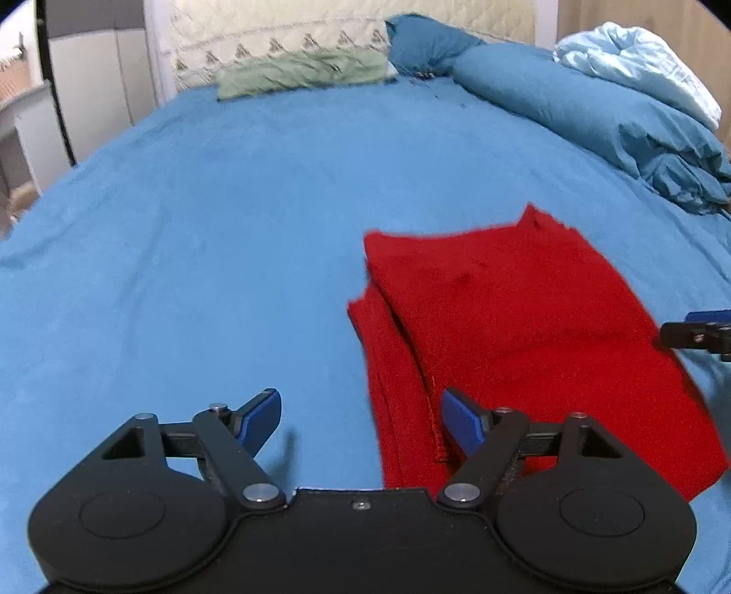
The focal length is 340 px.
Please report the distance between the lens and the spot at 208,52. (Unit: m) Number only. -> 1.023
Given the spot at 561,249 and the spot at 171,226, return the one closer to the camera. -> spot at 561,249
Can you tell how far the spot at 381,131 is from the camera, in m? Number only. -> 0.528
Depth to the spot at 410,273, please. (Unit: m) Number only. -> 0.212
